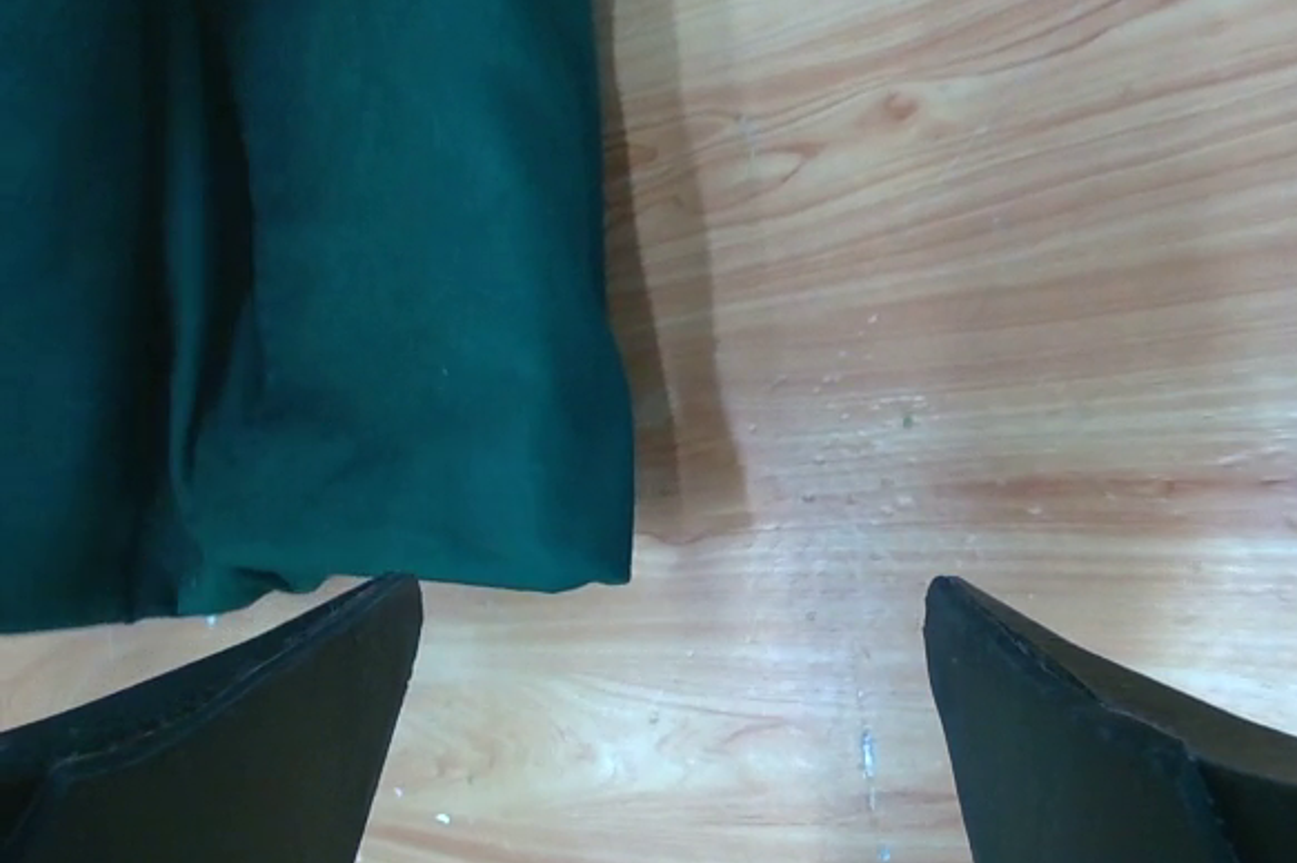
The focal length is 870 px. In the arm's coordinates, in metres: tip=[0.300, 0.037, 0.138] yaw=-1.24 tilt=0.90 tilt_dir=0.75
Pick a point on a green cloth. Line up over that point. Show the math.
Green cloth: at (308, 348)
Spot straight below the gripper: (874, 527)
Offset right in the image ≈ -0.176 m
Offset up in the image ≈ 0.056 m
Image right, in the arm's axes = (cos(yaw), sin(yaw)) = (cos(-1.24), sin(-1.24)) = (0.325, -0.946)
Image up, in the arm's axes = (-sin(yaw), cos(yaw)) = (0.946, 0.325)
Move = offset right × image right + offset up × image up = -0.176 × (0.325, -0.946) + 0.056 × (0.946, 0.325) = (-0.004, 0.185) m
Target = tip + move = (0.300, 0.037) + (-0.004, 0.185) = (0.296, 0.222) m
Distance to move = √((-0.004)² + 0.185²) = 0.185 m
Lined up already (within 0.02 m)? 0.185 ≥ 0.02, so no
